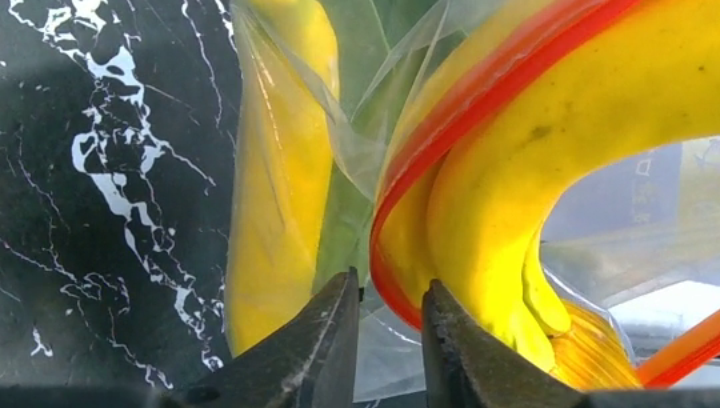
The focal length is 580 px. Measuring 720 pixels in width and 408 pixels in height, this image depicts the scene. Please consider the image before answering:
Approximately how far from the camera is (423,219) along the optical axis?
144mm

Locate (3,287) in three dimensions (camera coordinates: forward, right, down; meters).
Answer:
(0.273, -0.164, 0.039)

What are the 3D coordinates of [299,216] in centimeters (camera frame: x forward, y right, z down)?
(16.7, -1.7, 0.4)

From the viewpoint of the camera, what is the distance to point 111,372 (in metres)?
0.311

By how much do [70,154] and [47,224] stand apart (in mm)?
38

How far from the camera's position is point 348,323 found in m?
0.123

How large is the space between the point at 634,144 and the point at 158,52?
298mm

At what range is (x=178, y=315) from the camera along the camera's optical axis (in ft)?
1.137

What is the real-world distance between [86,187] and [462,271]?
0.776 feet

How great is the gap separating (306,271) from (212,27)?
257 millimetres

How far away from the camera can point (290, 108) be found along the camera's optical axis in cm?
16.5

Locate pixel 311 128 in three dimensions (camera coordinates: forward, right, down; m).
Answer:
(0.165, -0.013, -0.021)

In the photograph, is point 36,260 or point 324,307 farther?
point 36,260

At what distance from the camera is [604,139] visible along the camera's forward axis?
0.115 m

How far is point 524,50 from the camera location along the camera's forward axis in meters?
0.114

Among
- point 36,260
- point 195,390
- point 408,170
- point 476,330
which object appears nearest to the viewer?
point 195,390

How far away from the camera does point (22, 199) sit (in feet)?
0.922

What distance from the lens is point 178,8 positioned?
35.7 cm

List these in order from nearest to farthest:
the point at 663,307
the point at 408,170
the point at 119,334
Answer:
1. the point at 408,170
2. the point at 119,334
3. the point at 663,307

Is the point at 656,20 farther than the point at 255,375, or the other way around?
the point at 656,20

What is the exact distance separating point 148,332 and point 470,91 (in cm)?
26.9

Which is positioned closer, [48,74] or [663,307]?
[48,74]
